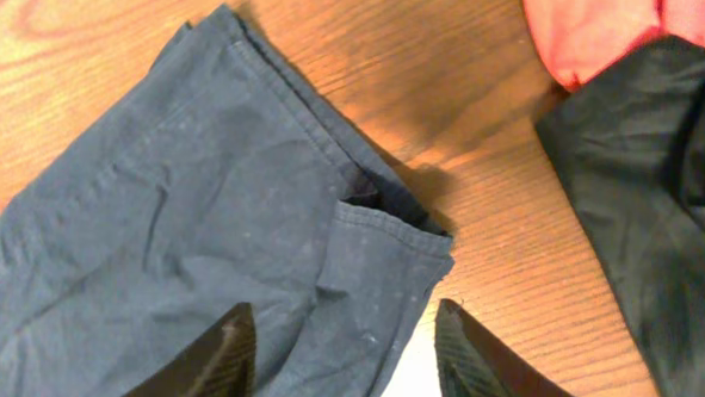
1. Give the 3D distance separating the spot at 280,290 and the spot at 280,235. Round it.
4 centimeters
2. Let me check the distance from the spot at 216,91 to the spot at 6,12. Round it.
23 centimeters
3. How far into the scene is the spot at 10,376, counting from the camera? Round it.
31 centimeters
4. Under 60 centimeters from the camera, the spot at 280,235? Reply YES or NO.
YES
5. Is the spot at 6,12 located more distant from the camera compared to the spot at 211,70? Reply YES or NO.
YES
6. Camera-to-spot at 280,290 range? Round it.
27 centimeters
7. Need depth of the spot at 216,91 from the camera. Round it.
29 centimeters
